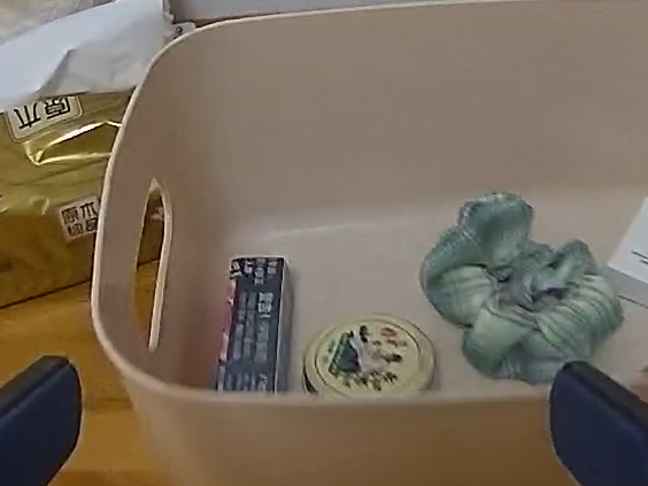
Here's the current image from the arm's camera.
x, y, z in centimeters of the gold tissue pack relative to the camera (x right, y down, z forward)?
(-13.7, 2.0, 38.3)
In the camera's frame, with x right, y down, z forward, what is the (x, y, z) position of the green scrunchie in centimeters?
(8.6, 5.1, 36.1)
